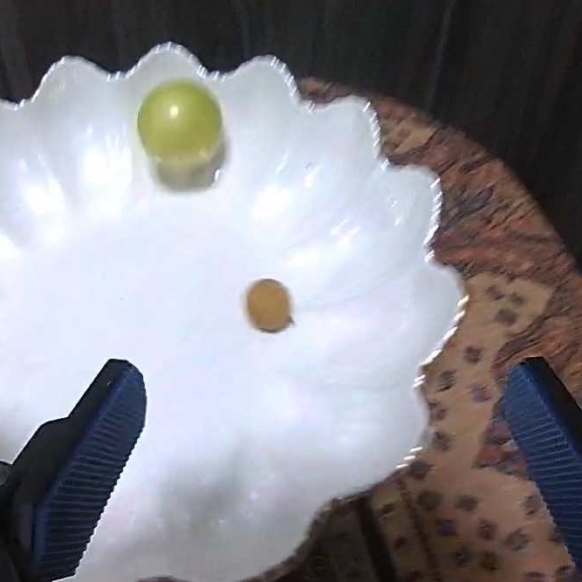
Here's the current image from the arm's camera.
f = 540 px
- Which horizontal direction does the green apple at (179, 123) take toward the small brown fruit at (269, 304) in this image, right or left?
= right
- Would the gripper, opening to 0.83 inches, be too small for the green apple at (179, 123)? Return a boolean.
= true
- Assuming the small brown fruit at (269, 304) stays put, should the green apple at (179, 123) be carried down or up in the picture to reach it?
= down
